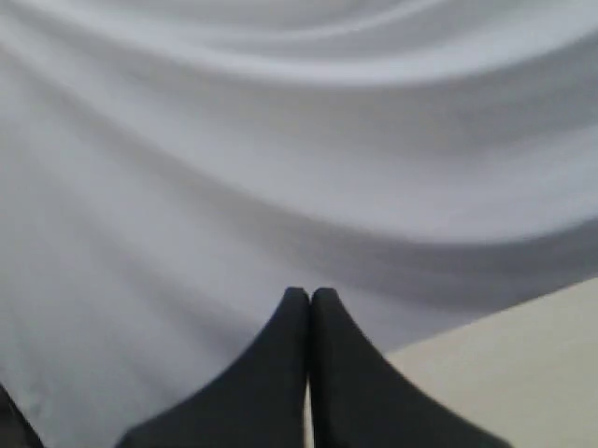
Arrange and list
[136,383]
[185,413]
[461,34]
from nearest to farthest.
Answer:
[185,413]
[461,34]
[136,383]

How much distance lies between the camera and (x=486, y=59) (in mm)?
725

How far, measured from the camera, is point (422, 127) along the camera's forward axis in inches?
30.59

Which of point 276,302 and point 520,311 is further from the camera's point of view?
point 276,302

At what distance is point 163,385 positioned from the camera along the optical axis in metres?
0.95

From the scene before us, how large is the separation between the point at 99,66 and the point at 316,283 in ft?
1.76

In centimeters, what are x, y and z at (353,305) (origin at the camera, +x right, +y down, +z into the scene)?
(10.5, 19.0, 86.8)

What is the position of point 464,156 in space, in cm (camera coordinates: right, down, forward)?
(28.4, -8.3, 78.7)

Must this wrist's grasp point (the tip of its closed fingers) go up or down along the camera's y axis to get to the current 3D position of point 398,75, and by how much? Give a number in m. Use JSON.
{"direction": "up", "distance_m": 0.243}

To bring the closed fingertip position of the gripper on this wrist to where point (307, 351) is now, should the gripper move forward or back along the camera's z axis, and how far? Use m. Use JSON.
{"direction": "back", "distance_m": 0.024}

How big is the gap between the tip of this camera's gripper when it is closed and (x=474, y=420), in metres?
0.45

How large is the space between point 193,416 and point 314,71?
73.7 cm

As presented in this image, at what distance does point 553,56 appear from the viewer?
2.355 feet

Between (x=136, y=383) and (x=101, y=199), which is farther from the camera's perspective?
(x=136, y=383)

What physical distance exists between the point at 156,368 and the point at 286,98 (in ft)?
1.97

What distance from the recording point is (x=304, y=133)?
2.581 ft

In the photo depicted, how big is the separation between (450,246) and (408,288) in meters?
0.11

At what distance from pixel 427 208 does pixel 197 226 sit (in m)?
0.41

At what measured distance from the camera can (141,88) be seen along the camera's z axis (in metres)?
0.79

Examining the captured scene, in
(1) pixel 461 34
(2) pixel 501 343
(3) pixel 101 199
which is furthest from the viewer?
(3) pixel 101 199

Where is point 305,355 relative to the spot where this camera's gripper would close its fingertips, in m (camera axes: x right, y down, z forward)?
(0.000, -0.005, -0.032)

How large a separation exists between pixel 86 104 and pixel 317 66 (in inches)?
15.73

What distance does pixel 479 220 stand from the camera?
80.3cm

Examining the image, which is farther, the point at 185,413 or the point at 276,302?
the point at 276,302

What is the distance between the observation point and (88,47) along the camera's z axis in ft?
2.53

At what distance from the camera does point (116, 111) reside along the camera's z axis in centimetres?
79.9

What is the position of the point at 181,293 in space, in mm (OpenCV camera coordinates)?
(-224, 170, 889)
